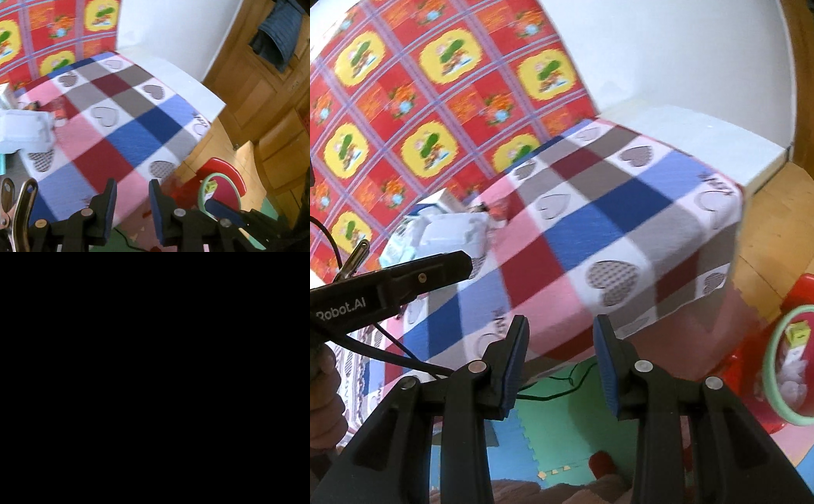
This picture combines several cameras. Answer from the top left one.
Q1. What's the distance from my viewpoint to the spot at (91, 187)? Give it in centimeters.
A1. 20.3

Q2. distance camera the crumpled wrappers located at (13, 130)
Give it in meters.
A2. 0.159

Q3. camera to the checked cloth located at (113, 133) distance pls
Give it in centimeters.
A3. 27.3

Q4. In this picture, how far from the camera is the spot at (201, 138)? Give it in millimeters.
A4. 340

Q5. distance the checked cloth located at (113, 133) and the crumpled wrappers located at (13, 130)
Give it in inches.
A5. 7.0

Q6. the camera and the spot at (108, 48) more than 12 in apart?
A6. Yes

